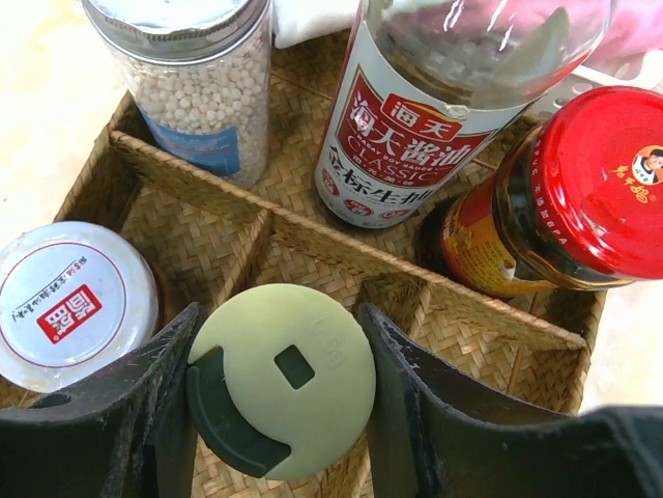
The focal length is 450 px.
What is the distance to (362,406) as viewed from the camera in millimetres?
107

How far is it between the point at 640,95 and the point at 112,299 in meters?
0.193

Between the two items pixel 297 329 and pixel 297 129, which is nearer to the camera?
pixel 297 329

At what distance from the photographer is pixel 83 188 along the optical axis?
0.650ft

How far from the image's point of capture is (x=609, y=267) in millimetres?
145

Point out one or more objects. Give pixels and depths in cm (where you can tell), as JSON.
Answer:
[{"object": "brown tray", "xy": [481, 312]}, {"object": "grey-lidded jar", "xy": [192, 73], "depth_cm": 13.9}, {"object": "yellowish-lidded jar", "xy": [298, 354], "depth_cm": 10.8}, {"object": "white-lidded jar", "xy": [66, 301], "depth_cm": 15.1}]

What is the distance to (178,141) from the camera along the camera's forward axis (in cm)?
18.7

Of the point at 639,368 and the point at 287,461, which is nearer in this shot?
the point at 287,461

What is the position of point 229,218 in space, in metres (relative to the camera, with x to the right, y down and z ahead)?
(-0.059, -0.018, 0.255)

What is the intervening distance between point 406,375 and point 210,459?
0.189 meters

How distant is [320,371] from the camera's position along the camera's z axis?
0.352 feet

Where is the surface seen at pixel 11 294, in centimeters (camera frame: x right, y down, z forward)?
(-11.3, 1.6, 14.9)

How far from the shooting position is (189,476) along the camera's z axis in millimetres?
104

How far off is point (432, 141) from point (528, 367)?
17.7cm

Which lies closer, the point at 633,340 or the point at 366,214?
the point at 366,214

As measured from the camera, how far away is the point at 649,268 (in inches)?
5.68

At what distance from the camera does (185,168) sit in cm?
20.5

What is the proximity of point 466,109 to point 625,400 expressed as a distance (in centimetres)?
24.4
